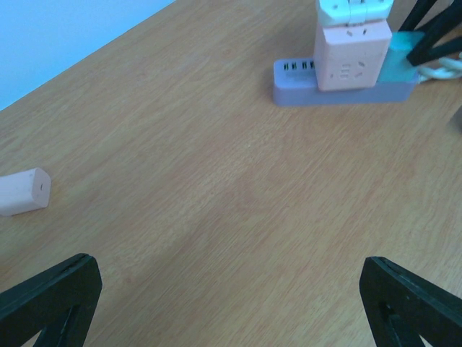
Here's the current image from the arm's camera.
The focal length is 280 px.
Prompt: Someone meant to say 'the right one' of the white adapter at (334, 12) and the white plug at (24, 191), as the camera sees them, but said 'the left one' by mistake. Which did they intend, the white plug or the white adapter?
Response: the white adapter

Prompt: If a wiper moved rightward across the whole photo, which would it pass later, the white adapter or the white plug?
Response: the white adapter

